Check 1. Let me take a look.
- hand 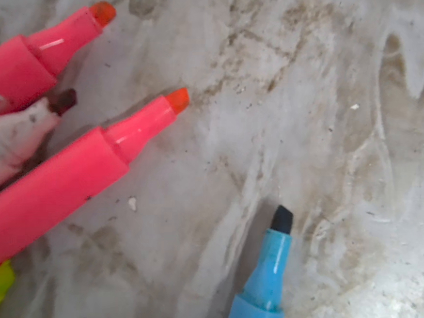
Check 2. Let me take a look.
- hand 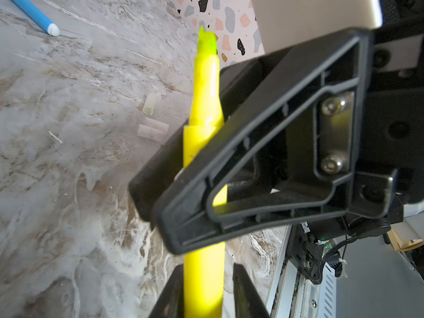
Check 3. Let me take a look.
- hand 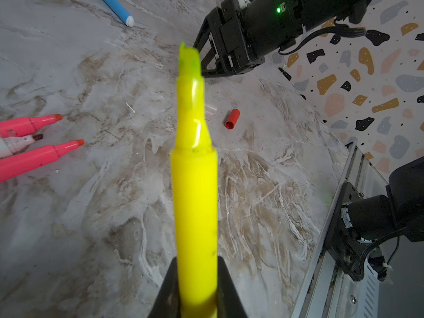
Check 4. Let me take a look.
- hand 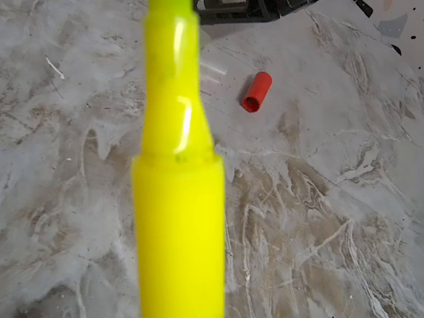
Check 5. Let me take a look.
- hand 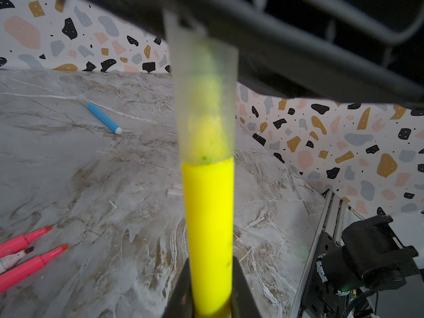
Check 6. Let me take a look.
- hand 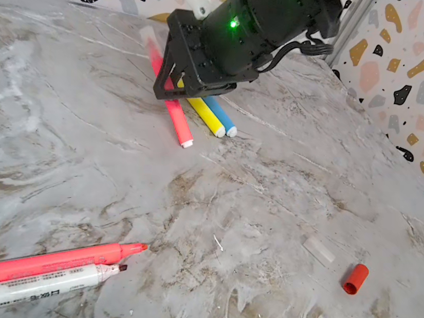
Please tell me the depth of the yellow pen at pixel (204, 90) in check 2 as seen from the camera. 63 mm, roughly.
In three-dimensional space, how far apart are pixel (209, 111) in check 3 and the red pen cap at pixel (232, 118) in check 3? Looks like 40 mm.
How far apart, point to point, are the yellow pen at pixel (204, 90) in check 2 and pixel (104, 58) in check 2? Just about 329 mm.
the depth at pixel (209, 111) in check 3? I'd estimate 308 mm.
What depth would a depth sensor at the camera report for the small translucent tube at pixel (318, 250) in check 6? The small translucent tube at pixel (318, 250) in check 6 sits about 389 mm away.
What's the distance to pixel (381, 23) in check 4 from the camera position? The camera is 618 mm from pixel (381, 23) in check 4.
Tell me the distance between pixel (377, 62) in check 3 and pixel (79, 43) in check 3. About 651 mm apart.
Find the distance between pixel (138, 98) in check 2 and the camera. Its depth is about 306 mm.
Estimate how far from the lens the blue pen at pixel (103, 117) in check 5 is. I'd estimate 402 mm.
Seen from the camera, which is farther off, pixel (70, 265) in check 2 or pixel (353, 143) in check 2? That's pixel (70, 265) in check 2.
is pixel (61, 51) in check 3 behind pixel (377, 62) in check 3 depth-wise No
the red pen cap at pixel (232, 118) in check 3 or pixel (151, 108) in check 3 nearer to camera Pixel (151, 108) in check 3 is closer to the camera.
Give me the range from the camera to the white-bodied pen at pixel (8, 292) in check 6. Depth: 227 mm.
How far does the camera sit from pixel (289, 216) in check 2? The depth is 75 mm.
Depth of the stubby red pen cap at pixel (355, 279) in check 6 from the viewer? Somewhere near 366 mm.
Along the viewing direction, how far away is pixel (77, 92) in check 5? Its depth is about 445 mm.
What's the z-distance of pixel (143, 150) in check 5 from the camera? Depth: 397 mm.
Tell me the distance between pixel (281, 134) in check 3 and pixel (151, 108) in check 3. I'd say 270 mm.
